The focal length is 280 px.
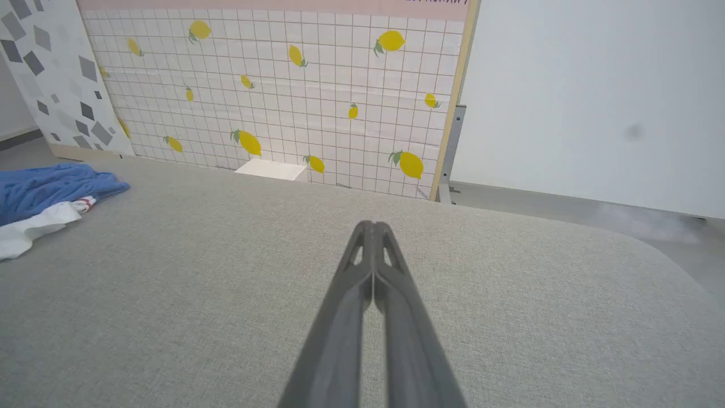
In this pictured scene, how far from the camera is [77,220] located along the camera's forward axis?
13.86 inches

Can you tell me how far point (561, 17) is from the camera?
799 mm

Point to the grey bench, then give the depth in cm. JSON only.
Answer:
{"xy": [510, 317], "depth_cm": 26.6}

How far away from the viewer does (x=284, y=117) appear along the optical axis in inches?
36.85

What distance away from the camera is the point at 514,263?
33.4 cm

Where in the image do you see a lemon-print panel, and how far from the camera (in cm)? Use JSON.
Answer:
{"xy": [283, 96], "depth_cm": 90.0}

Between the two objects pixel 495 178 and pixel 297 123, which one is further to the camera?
pixel 495 178

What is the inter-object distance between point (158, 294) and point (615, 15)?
1.221 m

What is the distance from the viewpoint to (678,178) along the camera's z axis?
0.951m

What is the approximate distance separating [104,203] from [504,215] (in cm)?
59.7

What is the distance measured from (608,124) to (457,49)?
0.609 m

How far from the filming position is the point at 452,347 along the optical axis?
238 millimetres

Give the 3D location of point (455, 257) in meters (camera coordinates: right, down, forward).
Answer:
(0.108, 0.065, 0.333)

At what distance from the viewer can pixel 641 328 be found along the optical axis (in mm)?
268

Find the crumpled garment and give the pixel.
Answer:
[46,193]

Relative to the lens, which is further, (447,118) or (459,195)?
(459,195)

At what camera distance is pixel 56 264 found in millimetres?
288

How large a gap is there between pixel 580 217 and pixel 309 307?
1226mm

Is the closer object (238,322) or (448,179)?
(238,322)

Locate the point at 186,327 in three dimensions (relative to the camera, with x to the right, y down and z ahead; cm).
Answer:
(-15.6, 10.9, 24.0)
